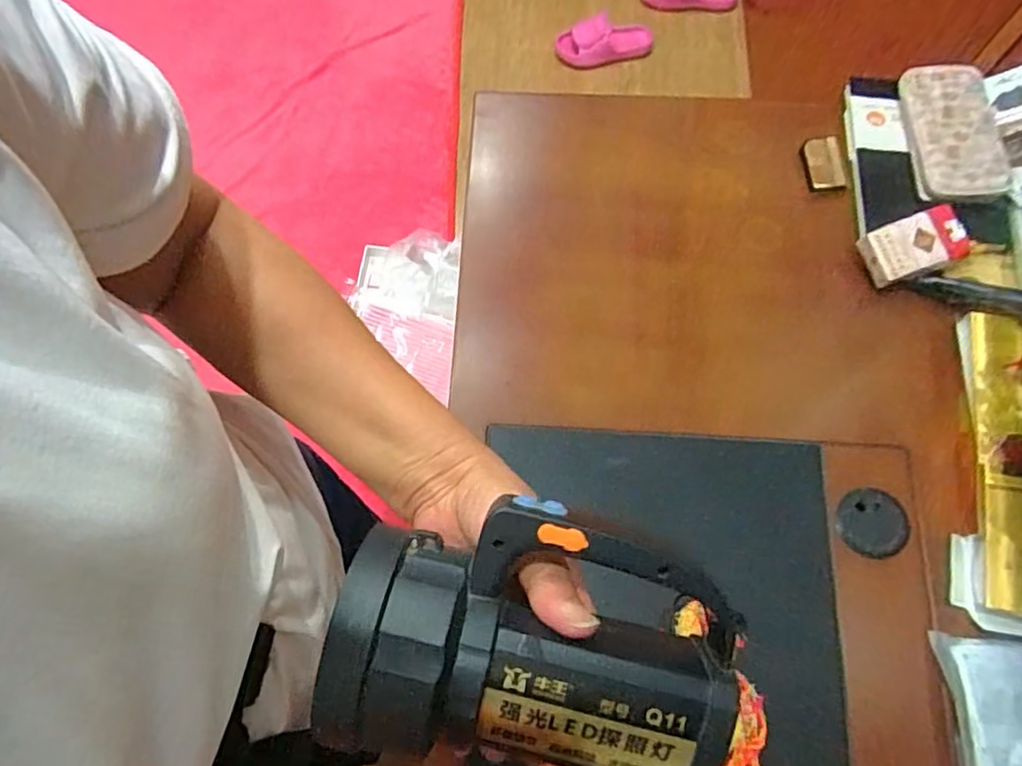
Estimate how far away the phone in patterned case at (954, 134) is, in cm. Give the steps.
Opposite edges: (938, 65), (969, 201)
True span ≈ 14.6 cm
Apparent span = √((969 − 938)² + (201 − 65)²) = 139 px
Focal length ≈ 620 px
Depth = focal length × true span / apparent span = 620 × 14.6 / 139 = 65.1 cm
